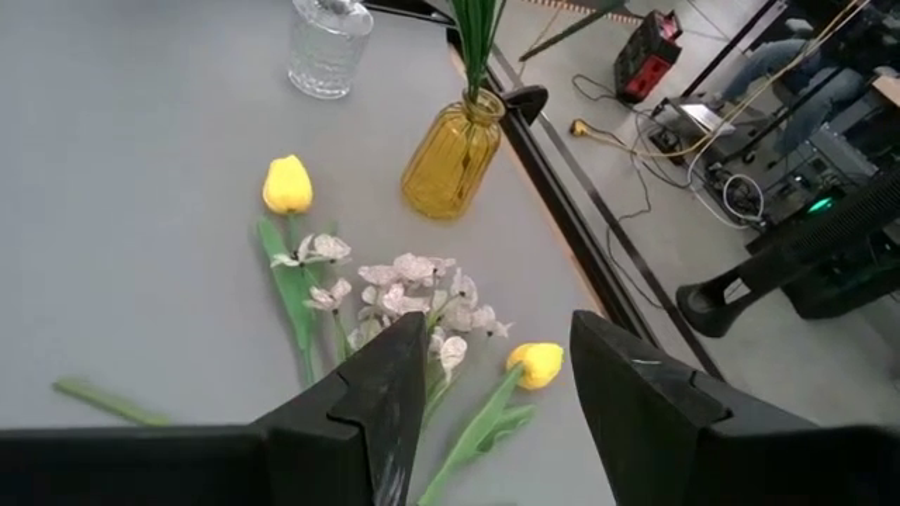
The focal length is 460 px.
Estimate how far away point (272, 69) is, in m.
0.44
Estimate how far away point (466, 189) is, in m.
0.40
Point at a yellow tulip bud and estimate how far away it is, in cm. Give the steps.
Pixel: (288, 187)
Opposite edges: (282, 157), (290, 213)
Apparent size = √((290 - 282)² + (213 - 157)²) = 57 px
Physical size ≈ 4.3 cm
Depth = focal length · physical size / apparent size = 460 · 4.3 / 57 = 34.7 cm
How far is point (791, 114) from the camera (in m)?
2.63
